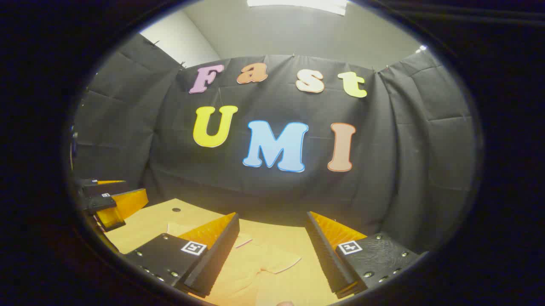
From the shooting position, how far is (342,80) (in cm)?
71.3

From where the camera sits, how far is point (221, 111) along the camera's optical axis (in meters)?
0.80

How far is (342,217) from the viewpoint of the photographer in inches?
25.94

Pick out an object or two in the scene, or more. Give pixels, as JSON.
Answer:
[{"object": "shirt", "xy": [249, 265]}]

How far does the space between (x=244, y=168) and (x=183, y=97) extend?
818mm

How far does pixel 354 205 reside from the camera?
64.1 centimetres

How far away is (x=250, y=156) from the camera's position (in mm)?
752

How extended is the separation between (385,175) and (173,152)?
1420 millimetres

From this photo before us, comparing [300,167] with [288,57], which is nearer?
[300,167]

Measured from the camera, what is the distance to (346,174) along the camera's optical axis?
679 mm

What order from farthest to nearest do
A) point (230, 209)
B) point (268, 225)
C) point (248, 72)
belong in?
point (248, 72)
point (230, 209)
point (268, 225)

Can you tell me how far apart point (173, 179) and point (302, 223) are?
92.2cm

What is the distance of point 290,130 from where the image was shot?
0.74 m

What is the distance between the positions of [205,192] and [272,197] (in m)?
0.43

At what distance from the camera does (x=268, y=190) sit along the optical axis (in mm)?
724

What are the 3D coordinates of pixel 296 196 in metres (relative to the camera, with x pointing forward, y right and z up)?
(0.705, 0.128, -0.248)

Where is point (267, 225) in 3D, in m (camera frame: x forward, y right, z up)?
(0.650, -0.028, -0.422)

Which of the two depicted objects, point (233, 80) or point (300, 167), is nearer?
point (300, 167)
